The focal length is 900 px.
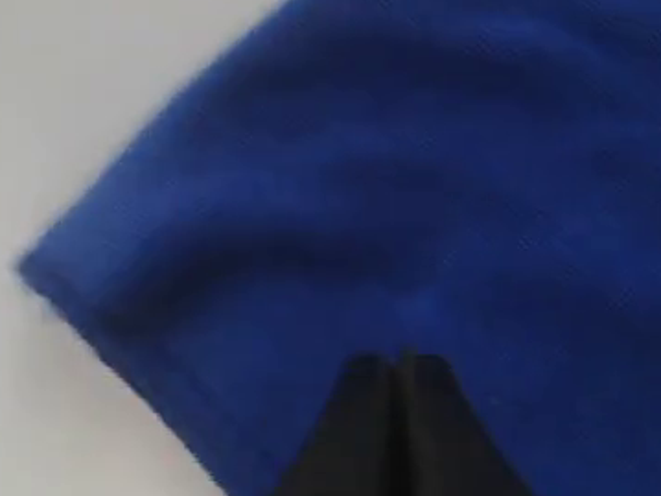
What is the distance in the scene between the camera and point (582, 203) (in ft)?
0.576

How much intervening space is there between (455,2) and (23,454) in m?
0.124

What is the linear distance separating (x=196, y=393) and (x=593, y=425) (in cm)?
7.6

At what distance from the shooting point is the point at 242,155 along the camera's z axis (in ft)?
0.569

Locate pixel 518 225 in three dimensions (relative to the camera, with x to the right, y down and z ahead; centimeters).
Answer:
(3.7, -0.4, 17.6)

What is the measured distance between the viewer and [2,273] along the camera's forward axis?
191 mm

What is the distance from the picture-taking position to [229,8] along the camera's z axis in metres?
0.192

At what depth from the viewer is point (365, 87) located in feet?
0.581

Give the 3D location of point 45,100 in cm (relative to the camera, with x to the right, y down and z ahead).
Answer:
(-6.0, -3.1, 19.3)

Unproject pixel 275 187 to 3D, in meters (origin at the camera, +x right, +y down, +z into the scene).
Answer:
(-0.010, -0.012, 0.172)

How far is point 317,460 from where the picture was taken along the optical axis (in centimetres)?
9.1

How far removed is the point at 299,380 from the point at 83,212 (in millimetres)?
52

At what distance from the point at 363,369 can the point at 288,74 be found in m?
0.082

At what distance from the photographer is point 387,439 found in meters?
0.095

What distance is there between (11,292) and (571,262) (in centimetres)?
11.3

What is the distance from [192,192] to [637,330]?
8.9 cm

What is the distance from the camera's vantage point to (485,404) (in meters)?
0.174

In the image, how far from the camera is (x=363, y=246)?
0.573 ft
